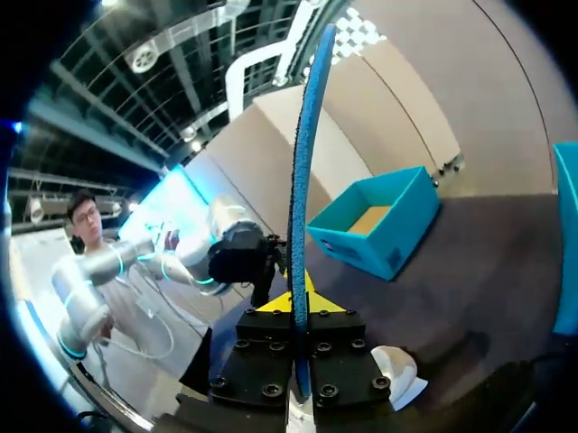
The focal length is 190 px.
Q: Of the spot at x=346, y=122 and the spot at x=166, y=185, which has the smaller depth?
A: spot at x=166, y=185
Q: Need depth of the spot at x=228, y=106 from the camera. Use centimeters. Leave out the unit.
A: 444
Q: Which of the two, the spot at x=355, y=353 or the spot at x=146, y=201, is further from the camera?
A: spot at x=146, y=201
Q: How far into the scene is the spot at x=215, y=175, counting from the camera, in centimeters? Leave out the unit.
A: 176
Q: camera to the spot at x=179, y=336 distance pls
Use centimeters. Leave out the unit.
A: 59
